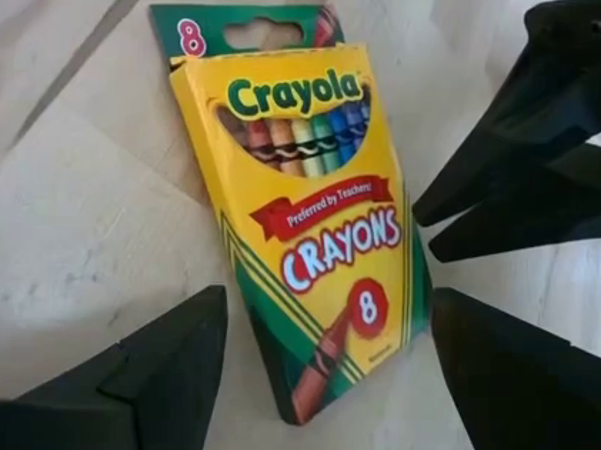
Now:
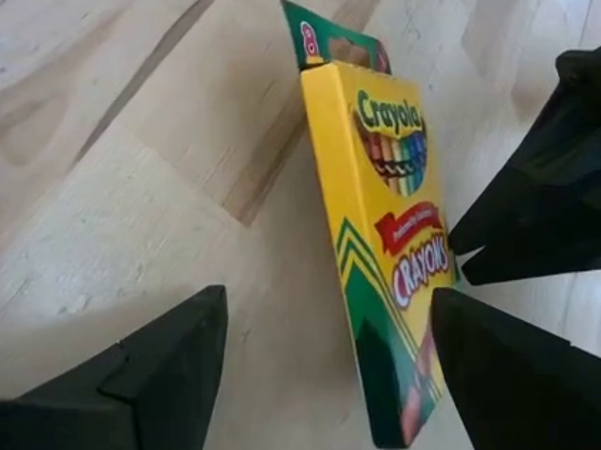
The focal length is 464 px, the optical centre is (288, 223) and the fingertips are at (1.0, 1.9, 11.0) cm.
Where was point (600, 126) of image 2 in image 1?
[574, 80]
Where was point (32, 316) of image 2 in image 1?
out of view
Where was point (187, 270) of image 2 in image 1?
[143, 253]
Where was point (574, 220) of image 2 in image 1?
[545, 192]
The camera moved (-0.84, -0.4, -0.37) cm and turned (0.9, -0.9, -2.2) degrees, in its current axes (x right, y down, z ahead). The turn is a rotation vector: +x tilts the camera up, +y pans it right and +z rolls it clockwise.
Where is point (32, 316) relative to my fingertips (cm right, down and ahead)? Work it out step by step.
Same point in image 1: out of view, so can't triangulate
Estimated depth ~ 9.1 cm
Right of the camera = (x - centre x) * depth / focal length = (32 - 288) * 9.1 / 464 = -5.0 cm
Down from the camera = (y - centre y) * depth / focal length = (316 - 223) * 9.1 / 464 = 1.8 cm
From the fingertips = (right, down, depth) - fingertips = (-5.0, 1.8, 9.1) - (1.0, 1.9, 11.0) = (-6.0, -0.1, -1.9) cm
Between the fingers? no
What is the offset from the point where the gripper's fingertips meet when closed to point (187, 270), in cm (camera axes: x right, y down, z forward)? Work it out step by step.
Same point in image 1: (143, 253)
Lens distortion: small
Without the rotation = (143, 253) rotated by (-0.9, 0.9, 2.2) degrees = (150, 255)
Shift in x = 150 - 187 = -37 px
Pixels from centre = 150 - 288 = -138 px
Depth = (focal length * move right - pixels from centre * move ahead) / shift = (464 * (-0.84) - (-138) * (-0.37)) / (-37) = (-389.76 - 51.06) / (-37) = -440.82 / (-37) = 11.9 cm
Right of the camera = (x - centre x) * depth / focal length = (187 - 288) * 11.9 / 464 = -2.6 cm
Down from the camera = (y - centre y) * depth / focal length = (270 - 223) * 11.9 / 464 = 1.2 cm
From the fingertips = (right, down, depth) - fingertips = (-2.6, 1.2, 11.9) - (1.0, 1.9, 11.0) = (-3.6, -0.7, 0.9) cm
Between the fingers? maybe
